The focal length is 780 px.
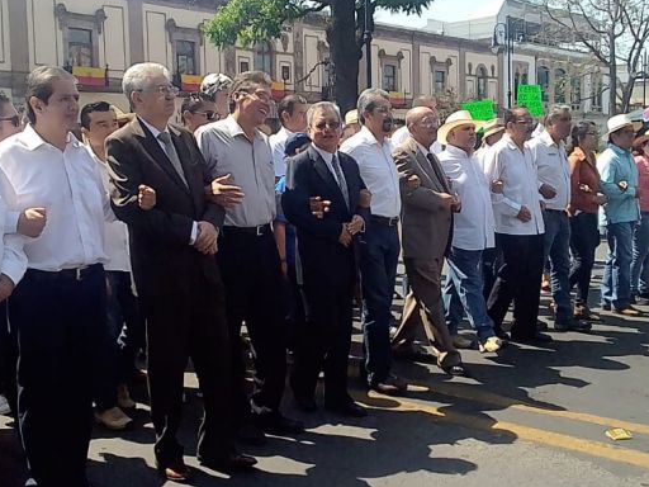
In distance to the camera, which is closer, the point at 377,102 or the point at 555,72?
the point at 377,102

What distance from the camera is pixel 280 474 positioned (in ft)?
13.5

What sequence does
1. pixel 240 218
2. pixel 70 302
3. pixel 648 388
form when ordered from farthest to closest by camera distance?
pixel 648 388 > pixel 240 218 > pixel 70 302

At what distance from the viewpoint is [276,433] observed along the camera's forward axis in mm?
4742

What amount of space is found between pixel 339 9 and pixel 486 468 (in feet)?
44.7

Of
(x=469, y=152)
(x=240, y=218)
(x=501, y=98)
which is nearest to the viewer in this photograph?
(x=240, y=218)

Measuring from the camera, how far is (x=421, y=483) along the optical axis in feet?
13.0

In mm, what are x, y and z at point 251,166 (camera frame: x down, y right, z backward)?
(-448, -424, -4522)

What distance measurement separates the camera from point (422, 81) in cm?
4827

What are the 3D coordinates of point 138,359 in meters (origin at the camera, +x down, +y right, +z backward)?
(0.96, -1.54, -6.53)

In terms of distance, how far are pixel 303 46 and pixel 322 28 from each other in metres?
1.40

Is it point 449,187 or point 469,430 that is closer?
point 469,430

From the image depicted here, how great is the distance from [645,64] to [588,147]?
1849 cm

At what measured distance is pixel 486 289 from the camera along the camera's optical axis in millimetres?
7617

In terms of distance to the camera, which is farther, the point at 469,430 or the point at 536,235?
the point at 536,235

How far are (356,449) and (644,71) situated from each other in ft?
77.1

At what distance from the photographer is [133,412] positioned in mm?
5237

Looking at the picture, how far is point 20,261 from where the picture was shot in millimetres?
3336

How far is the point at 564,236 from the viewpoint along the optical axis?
744 cm

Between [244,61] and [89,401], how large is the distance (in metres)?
35.3

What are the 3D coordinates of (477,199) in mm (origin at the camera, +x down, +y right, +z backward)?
(-364, 1265, -6440)

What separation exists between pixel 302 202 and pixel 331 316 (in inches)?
29.6

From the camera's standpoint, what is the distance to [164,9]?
34568 mm
